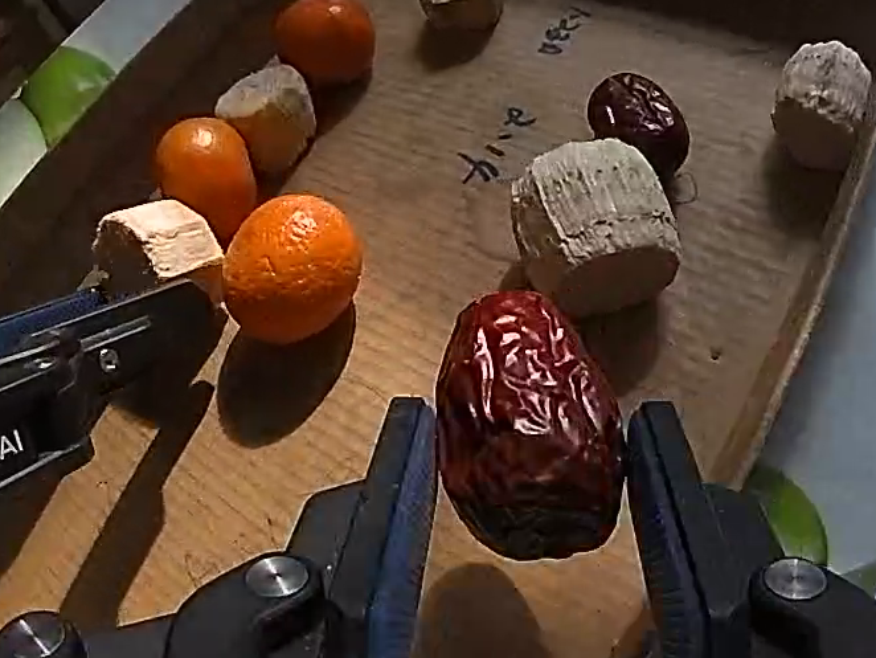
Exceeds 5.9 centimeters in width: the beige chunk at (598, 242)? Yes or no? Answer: no
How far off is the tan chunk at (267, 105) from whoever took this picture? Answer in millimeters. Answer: It's 220 millimeters away.
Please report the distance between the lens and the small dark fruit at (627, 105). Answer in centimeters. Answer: It's about 19.2 centimeters away.
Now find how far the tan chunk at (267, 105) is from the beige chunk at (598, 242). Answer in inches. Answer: My estimate is 4.4 inches.
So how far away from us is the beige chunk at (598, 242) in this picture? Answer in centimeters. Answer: Estimated at 16.0 centimeters.
